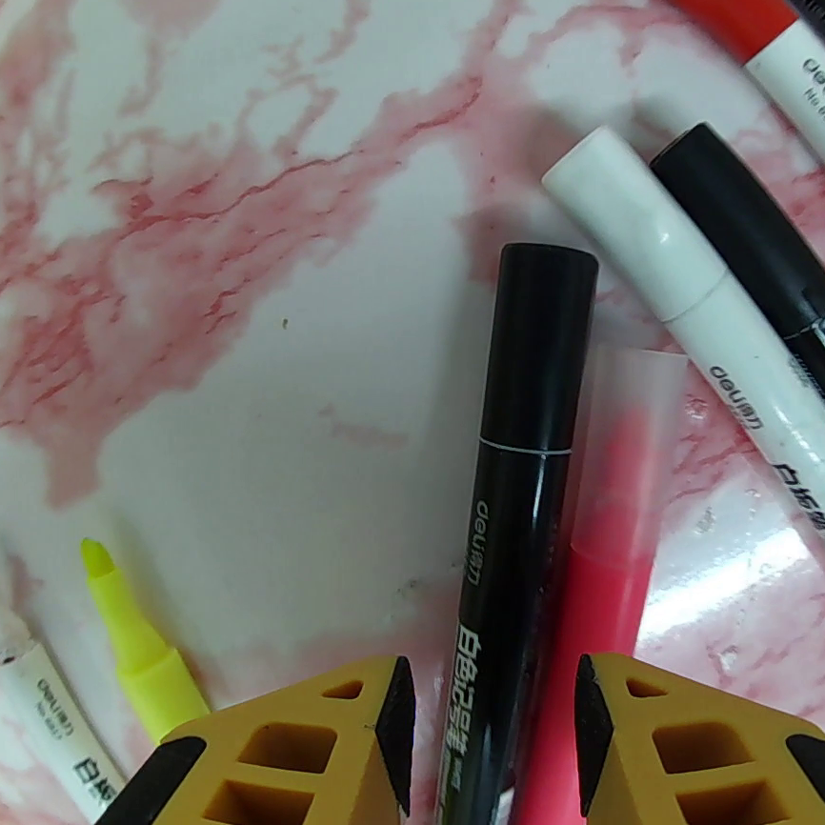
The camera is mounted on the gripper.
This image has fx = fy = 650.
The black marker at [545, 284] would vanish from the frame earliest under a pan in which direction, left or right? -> left
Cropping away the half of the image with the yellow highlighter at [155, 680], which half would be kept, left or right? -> right
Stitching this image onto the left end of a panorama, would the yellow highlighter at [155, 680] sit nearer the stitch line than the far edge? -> no
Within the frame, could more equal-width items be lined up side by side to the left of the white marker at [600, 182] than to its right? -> yes
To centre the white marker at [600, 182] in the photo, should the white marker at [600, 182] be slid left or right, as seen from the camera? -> left
